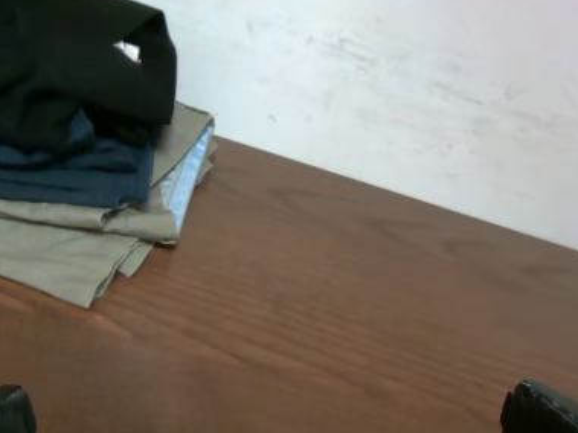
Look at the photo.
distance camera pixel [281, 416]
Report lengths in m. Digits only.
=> 0.295
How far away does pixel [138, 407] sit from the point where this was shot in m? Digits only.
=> 0.267
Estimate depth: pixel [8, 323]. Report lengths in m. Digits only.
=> 0.282
